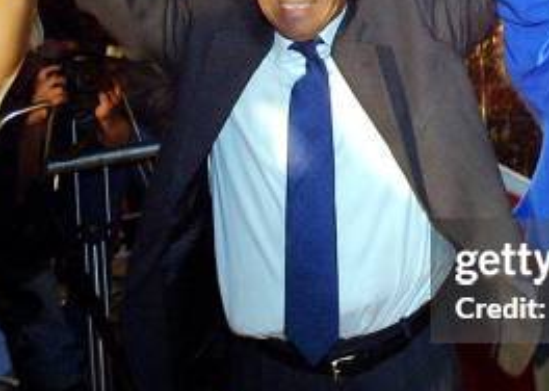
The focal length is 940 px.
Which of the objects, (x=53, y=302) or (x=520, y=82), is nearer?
(x=520, y=82)

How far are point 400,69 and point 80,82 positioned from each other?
169cm

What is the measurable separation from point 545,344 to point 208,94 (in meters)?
0.98

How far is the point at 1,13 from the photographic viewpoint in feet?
6.70

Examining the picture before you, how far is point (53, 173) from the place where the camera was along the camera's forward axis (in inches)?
130

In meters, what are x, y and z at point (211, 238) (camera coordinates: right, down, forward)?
(-0.14, 0.10, 2.16)

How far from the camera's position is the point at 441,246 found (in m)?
2.11

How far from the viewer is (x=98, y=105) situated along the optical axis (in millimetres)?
3612

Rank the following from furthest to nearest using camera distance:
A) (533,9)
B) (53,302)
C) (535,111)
1. (53,302)
2. (535,111)
3. (533,9)

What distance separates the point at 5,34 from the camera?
6.77 feet

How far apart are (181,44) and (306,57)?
0.93ft

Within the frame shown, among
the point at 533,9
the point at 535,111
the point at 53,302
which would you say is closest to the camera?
the point at 533,9

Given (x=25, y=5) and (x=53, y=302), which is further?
(x=53, y=302)

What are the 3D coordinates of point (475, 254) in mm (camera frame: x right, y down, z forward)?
(432, 127, 2020)

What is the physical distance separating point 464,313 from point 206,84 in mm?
816

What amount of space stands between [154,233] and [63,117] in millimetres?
1827

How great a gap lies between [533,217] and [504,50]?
416 millimetres

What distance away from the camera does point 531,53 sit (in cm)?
204

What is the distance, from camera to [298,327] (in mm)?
2014

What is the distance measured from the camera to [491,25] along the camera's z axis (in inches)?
80.3

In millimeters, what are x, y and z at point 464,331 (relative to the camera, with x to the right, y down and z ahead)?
(471, 335, 2333)

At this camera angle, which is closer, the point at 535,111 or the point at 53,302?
the point at 535,111

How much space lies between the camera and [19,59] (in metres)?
2.13
